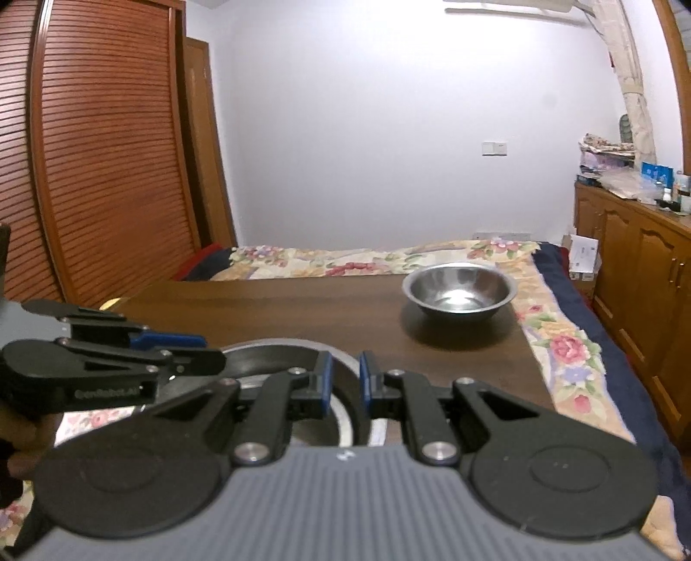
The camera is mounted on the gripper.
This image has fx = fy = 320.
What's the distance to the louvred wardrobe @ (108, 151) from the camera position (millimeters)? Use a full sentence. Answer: The louvred wardrobe @ (108, 151) has a depth from the camera of 830 mm.
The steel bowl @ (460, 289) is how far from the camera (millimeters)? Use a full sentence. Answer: The steel bowl @ (460, 289) appears at a camera distance of 377 mm.
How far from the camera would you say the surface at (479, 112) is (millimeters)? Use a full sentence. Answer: In this image, the depth of the surface at (479, 112) is roughly 1712 mm.
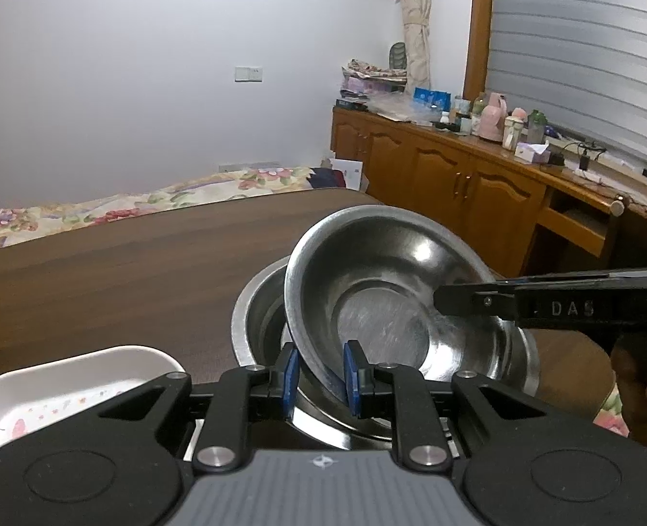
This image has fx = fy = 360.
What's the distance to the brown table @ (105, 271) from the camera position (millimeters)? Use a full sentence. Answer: The brown table @ (105, 271) has a depth from the camera of 312 mm.
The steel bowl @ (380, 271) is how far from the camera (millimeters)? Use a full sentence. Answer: The steel bowl @ (380, 271) appears at a camera distance of 221 mm.
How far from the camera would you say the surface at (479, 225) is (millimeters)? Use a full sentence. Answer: In this image, the depth of the surface at (479, 225) is roughly 1412 mm.
